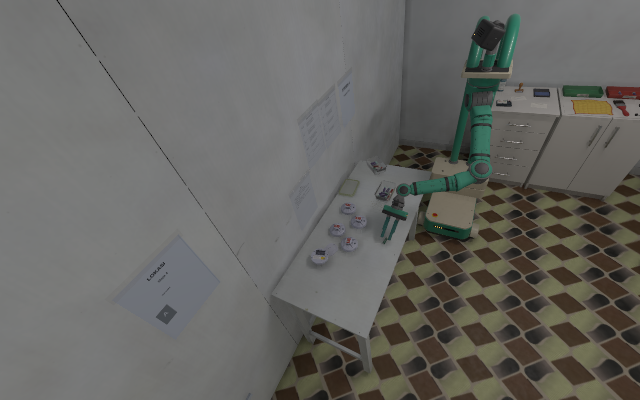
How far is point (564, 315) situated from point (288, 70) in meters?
2.28

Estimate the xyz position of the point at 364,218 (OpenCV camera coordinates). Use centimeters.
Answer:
(27.2, 11.3, 162.7)

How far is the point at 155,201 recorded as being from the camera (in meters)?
0.76

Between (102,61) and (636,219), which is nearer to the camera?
(102,61)

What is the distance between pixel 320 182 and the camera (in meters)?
1.66

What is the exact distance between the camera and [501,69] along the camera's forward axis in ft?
4.32

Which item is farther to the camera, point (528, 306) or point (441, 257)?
point (441, 257)

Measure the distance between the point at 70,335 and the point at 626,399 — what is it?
8.230 ft

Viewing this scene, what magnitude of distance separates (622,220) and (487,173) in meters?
1.85

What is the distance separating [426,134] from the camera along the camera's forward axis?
3.14 metres

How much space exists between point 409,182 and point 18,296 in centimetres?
179.5

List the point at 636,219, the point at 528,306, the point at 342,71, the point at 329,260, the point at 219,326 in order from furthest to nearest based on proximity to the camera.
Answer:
the point at 636,219, the point at 528,306, the point at 342,71, the point at 329,260, the point at 219,326

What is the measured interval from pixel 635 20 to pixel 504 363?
249.5cm

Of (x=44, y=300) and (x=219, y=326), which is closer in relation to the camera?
(x=44, y=300)

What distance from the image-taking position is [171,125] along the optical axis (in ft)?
2.46

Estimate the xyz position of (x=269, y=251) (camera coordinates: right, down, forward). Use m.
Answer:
(-0.251, 0.256, 1.327)

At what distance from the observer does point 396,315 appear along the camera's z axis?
6.370 ft

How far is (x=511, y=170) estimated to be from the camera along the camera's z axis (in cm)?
248.9

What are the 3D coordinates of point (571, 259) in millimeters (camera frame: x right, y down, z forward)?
(1900, 449, 2014)

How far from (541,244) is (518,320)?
2.372ft

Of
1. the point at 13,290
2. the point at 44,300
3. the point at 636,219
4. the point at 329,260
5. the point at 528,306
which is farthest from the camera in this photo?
the point at 636,219

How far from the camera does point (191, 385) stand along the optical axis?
1.05 metres

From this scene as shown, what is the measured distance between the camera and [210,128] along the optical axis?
34.12 inches
